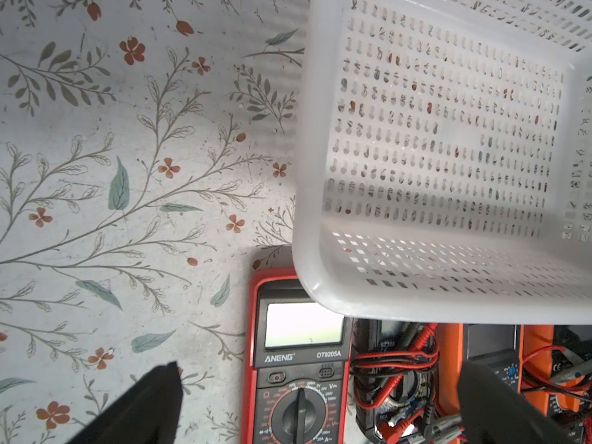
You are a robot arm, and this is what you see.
Measured from the camera, the closer of the spot at pixel (x=90, y=403) and the spot at pixel (x=345, y=296) is the spot at pixel (x=345, y=296).
Between the spot at pixel (x=345, y=296) and the spot at pixel (x=126, y=264), the distance is 6.6 inches.
The distance from the spot at pixel (x=143, y=274) to the spot at pixel (x=423, y=415) is 10.0 inches.
The spot at pixel (x=143, y=274) sits 9.2 inches from the camera.
Of the pair the spot at pixel (x=423, y=415) and the spot at pixel (x=509, y=183), the one farther out is the spot at pixel (x=509, y=183).
